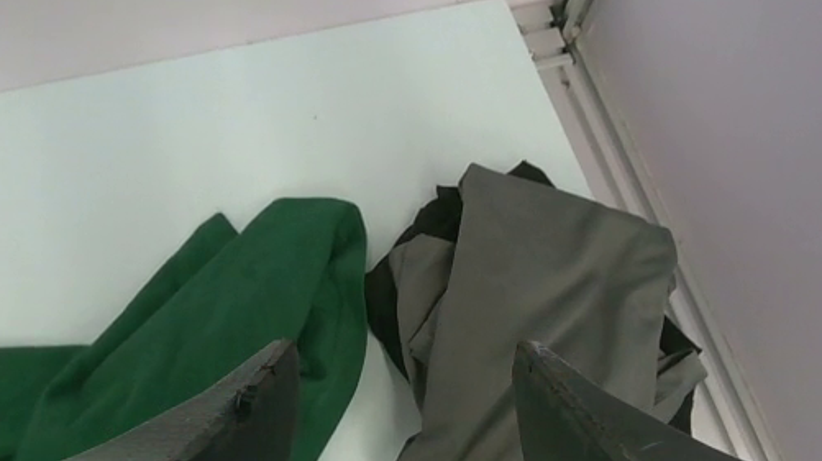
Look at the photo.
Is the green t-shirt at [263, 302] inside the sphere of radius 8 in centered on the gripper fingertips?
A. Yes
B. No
B. No

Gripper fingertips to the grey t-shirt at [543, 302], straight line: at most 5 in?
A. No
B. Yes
A. No

